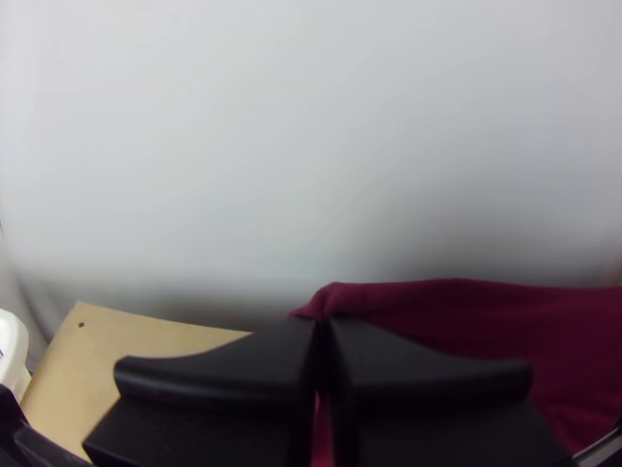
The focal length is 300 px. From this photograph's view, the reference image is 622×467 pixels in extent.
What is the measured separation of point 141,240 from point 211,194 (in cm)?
12.4

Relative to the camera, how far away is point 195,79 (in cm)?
25.2

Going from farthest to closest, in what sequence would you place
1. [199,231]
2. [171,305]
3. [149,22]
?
[171,305], [199,231], [149,22]

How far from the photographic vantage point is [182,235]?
0.334 meters

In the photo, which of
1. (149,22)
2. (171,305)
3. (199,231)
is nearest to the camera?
(149,22)

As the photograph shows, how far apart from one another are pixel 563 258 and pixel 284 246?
1.416 ft

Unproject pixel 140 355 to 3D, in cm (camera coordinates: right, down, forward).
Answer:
(-13.9, 9.7, 19.8)

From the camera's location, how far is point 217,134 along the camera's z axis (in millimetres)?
279

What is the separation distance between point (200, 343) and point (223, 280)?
0.479ft

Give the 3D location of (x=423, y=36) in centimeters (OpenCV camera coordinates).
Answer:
(10.7, -19.1, 22.7)

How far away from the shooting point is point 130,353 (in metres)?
0.197

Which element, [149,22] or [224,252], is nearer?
[149,22]

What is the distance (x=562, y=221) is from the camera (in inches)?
12.44

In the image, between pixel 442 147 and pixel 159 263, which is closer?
pixel 442 147

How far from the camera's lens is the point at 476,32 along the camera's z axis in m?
0.217

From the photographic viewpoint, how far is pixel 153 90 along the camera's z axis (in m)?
0.254

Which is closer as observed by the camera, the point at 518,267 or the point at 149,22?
the point at 149,22

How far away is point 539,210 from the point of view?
0.309m

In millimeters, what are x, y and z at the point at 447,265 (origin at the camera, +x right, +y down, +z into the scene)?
(172, 39, 345)

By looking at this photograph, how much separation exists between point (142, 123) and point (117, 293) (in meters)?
0.264

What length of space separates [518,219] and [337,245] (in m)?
0.240

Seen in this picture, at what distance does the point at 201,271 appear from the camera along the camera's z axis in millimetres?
356
